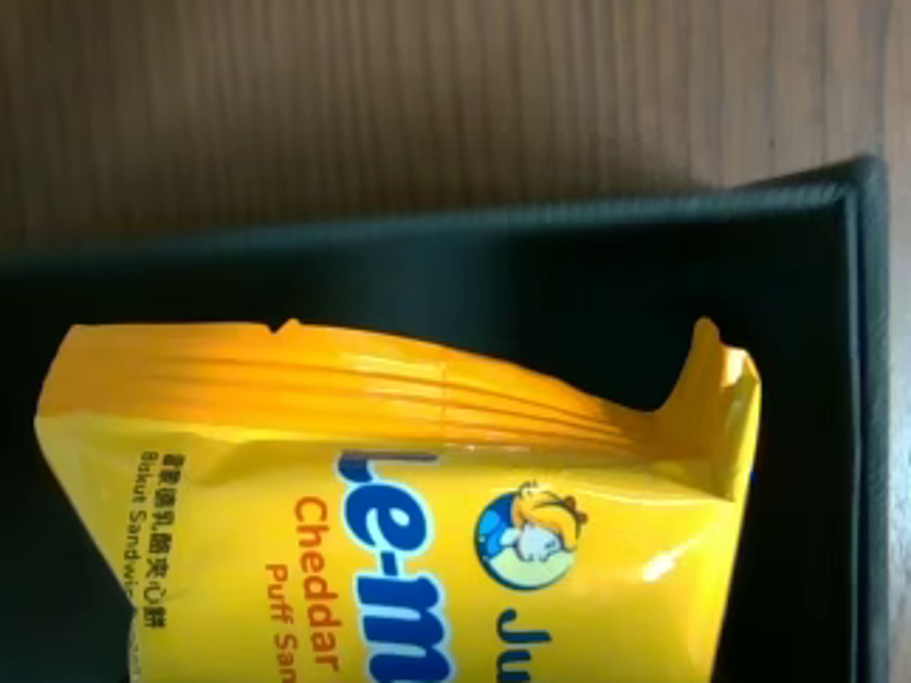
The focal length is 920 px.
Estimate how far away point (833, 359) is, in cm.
9.3
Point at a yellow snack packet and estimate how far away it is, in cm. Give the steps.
Pixel: (413, 537)
Opposite edges: (131, 599), (723, 599)
Span in pixels = 723 − 131 = 592 px
Physical span ≈ 4.7 cm
Distance from the camera = focal length × physical span / span in pixels = 920 × 4.7 / 592 = 7.3 cm
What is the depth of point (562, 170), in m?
0.169
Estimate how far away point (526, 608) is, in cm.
7.1
